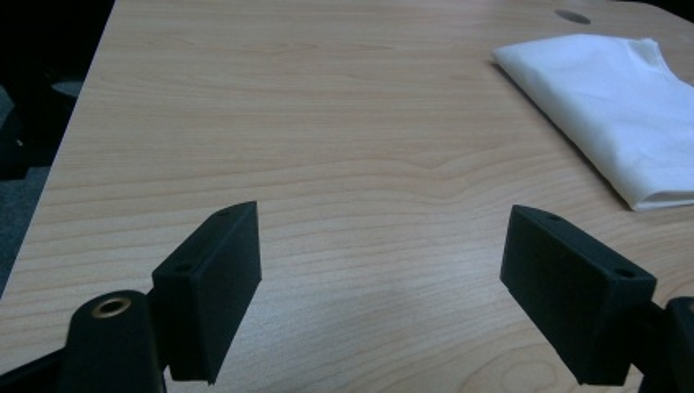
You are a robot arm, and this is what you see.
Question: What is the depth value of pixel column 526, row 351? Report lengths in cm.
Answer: 14.5 cm

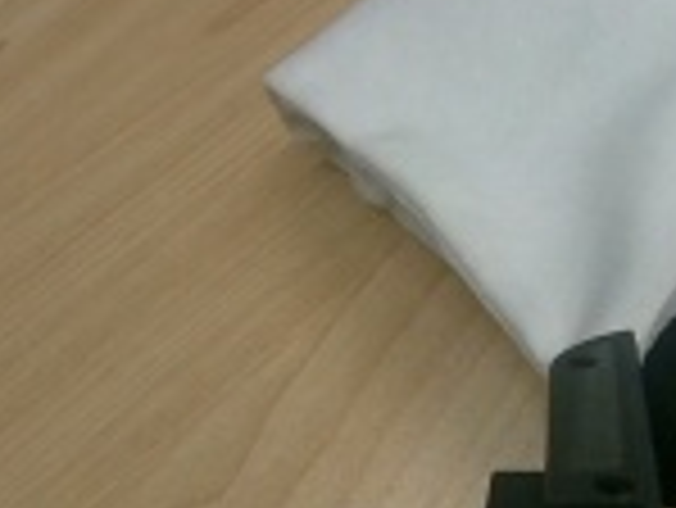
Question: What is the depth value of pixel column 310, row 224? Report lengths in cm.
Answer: 20.6 cm

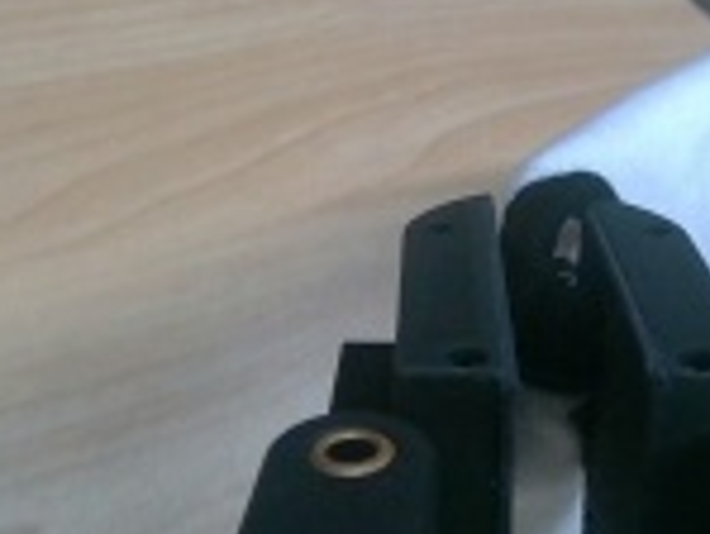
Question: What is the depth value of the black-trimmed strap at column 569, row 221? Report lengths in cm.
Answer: 10.7 cm

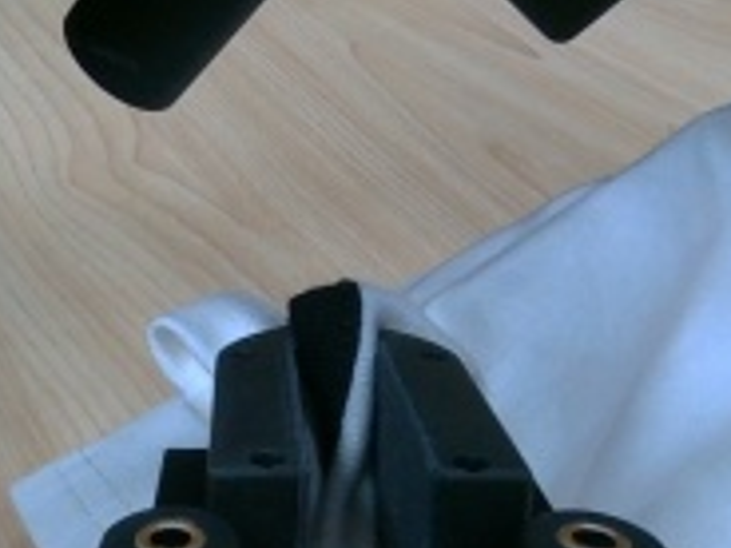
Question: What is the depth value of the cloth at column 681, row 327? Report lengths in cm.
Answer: 15.2 cm

